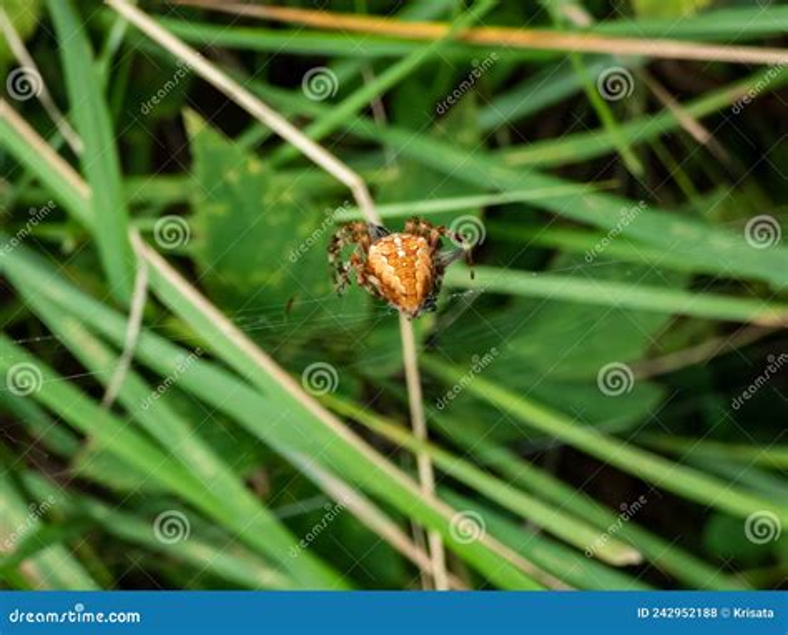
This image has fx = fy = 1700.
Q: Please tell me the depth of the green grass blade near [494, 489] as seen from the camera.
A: The camera is separated from the green grass blade near [494, 489] by 32.2cm.
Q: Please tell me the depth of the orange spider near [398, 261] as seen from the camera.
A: The camera is separated from the orange spider near [398, 261] by 32.6cm.
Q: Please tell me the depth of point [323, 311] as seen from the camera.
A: The camera is separated from point [323, 311] by 32.2cm.
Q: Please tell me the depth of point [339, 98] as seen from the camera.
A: The camera is separated from point [339, 98] by 34.0cm.
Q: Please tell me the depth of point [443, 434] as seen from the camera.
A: The camera is separated from point [443, 434] by 33.2cm.
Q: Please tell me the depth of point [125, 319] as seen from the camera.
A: The camera is separated from point [125, 319] by 32.1cm.
